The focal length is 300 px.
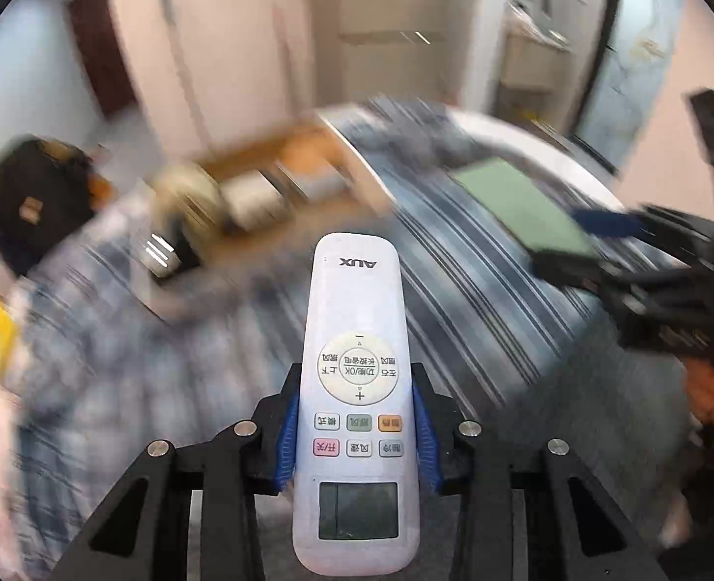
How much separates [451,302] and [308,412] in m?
0.187

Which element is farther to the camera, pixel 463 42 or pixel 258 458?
pixel 463 42

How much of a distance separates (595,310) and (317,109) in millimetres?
1770

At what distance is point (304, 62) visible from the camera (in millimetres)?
1277

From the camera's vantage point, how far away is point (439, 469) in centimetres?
6.4

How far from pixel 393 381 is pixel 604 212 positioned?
0.582ft

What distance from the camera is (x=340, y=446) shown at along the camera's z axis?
87mm

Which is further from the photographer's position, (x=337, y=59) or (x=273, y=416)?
(x=337, y=59)

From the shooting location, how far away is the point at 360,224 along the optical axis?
0.870 feet

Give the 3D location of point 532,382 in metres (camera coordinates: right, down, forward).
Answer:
(0.143, 0.074, 0.207)

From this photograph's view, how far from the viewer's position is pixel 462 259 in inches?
10.81

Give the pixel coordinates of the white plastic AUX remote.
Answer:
(356,399)

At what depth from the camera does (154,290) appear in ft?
0.746

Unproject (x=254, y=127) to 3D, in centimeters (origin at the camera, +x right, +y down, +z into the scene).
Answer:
(-58.4, -93.2, 148.0)

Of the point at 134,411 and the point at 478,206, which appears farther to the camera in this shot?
the point at 478,206

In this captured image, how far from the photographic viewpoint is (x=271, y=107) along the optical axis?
1.422 m

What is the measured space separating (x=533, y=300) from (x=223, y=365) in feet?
0.915

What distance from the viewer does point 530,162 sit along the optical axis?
0.290m
